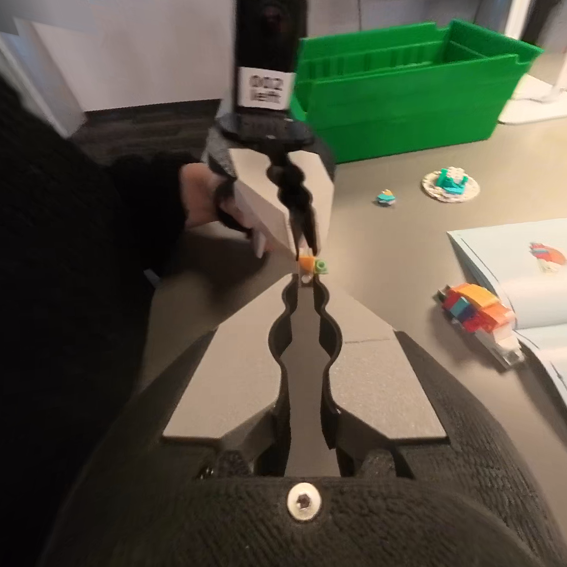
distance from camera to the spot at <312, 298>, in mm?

Maybe 265 millimeters.

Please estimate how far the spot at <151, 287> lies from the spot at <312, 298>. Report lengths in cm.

The distance is about 16.3 centimeters.

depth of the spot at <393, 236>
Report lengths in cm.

It's 30.6 centimeters away.

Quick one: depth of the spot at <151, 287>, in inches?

That's 11.8 inches.

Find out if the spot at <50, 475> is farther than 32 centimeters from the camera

Nope.

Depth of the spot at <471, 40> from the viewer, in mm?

435 millimeters or so.

